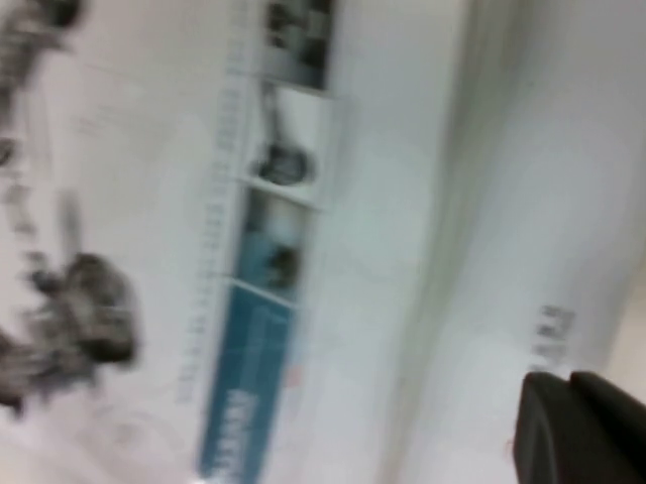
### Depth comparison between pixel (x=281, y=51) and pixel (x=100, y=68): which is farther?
pixel (x=100, y=68)

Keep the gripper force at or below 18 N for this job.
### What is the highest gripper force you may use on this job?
I may use at most 18 N of gripper force.

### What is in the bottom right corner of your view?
It is a dark, rounded shape that looks like part of my gripper.

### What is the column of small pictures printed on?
The small pictures are on a white printed surface.

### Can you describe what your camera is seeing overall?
I see a blurry close-up of a mostly white printed surface, with dark grey shapes on the left and a tilted column of small pictures beside them. A blue panel with pale lettering sits at the lower end of that column. Plainer pale areas fill the right side, and a dark object shows in the bottom right corner.

